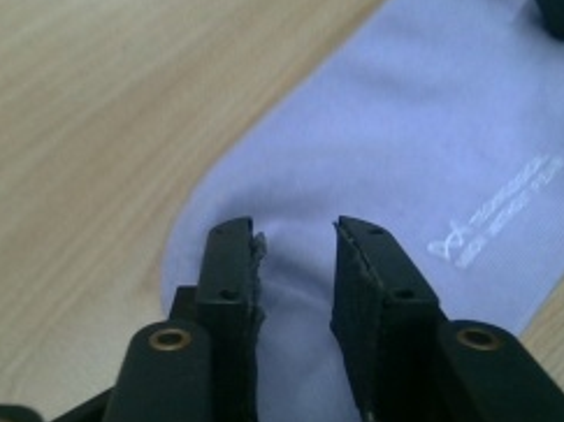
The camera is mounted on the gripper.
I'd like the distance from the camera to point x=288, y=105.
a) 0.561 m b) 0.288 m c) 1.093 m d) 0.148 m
d
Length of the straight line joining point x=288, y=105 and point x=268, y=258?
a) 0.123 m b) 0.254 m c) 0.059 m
c
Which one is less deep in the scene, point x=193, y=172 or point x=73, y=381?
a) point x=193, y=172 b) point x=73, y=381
b
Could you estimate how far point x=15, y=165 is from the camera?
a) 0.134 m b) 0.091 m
a
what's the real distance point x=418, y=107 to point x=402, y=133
0.011 m
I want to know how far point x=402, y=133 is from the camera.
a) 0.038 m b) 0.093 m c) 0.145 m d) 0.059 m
c
